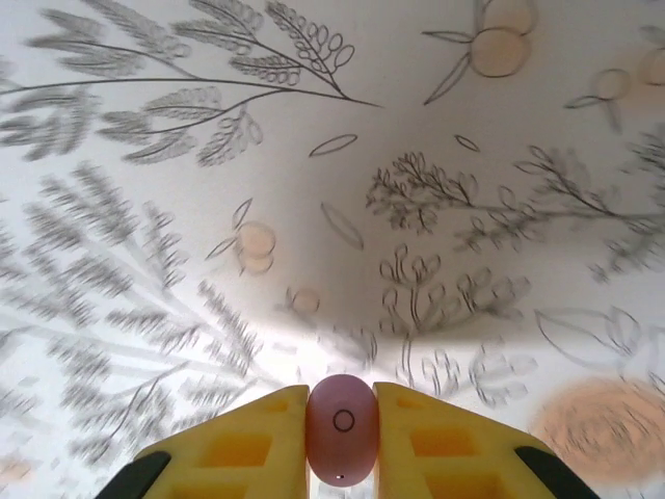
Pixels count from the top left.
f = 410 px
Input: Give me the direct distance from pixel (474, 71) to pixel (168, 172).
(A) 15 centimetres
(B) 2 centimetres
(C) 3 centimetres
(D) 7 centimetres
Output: D
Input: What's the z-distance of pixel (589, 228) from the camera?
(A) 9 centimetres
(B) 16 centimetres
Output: A
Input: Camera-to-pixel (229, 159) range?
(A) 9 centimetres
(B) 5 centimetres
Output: A
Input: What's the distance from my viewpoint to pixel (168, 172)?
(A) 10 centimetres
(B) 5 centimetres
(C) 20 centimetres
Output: A
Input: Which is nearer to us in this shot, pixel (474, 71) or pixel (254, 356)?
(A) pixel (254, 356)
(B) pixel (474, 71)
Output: B
